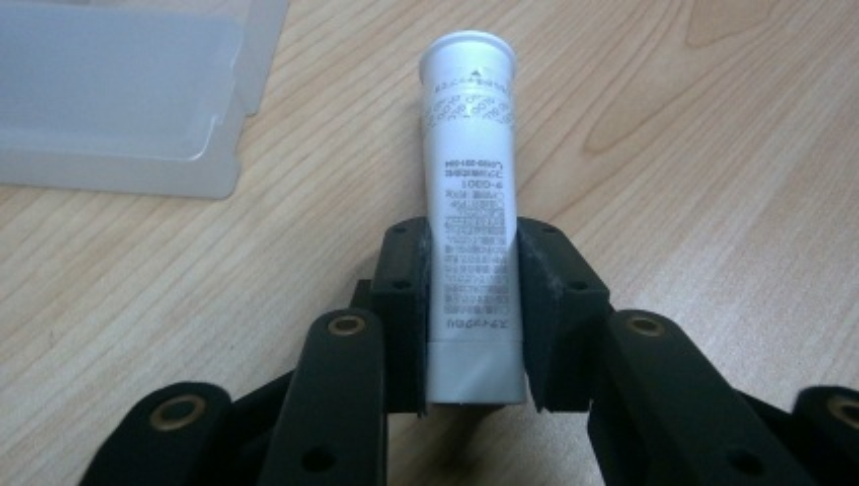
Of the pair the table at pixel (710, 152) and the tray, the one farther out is the table.
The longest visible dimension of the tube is 3 in.
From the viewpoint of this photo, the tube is 4 in away.
